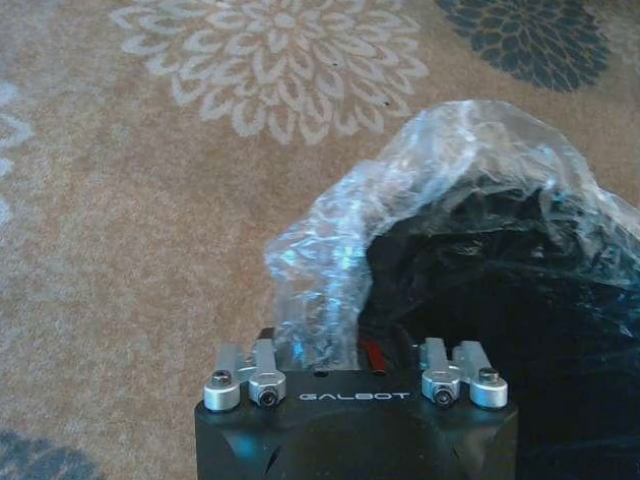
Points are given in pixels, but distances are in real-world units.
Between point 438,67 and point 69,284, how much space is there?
1.936 ft

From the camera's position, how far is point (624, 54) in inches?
31.06

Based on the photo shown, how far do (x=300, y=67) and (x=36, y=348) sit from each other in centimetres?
45.7

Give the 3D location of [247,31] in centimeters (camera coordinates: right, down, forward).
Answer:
(-10.3, -29.5, 56.4)

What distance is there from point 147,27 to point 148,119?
0.148 meters

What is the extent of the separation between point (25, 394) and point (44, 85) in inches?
13.16

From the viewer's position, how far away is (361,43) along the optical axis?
0.613 metres

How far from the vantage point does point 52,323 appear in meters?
0.362

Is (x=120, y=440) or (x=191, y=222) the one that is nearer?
(x=120, y=440)

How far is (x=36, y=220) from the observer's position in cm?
39.4

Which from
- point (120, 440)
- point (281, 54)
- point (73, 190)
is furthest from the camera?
point (281, 54)

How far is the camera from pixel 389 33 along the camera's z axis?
2.098 ft

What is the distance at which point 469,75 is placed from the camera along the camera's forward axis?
647 millimetres

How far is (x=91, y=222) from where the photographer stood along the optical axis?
0.407m

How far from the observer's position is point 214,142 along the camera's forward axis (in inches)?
18.88

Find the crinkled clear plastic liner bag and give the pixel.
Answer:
(401, 199)

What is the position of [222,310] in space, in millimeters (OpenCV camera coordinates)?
(-98, 72, 404)

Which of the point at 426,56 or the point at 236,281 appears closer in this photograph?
the point at 236,281
